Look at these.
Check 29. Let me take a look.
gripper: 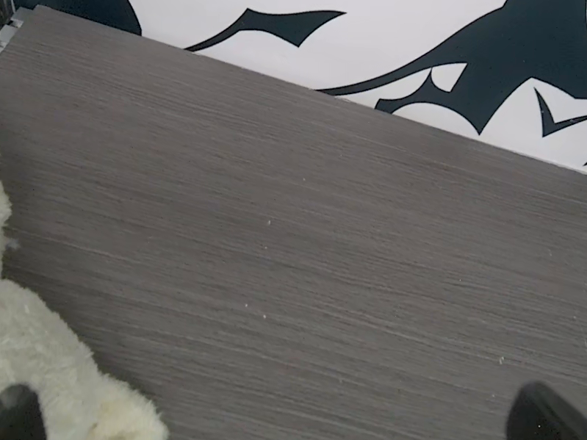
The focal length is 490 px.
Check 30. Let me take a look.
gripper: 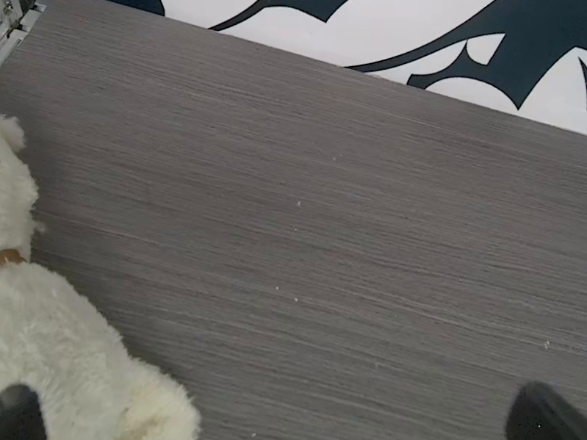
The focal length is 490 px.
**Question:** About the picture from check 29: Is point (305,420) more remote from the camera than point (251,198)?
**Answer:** no

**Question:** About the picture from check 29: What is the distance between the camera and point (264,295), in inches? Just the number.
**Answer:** 15.1

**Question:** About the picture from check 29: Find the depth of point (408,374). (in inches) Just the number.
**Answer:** 15.1

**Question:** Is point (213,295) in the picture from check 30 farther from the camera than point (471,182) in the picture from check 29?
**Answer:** no

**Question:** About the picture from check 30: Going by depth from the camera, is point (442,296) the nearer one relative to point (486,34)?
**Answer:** yes

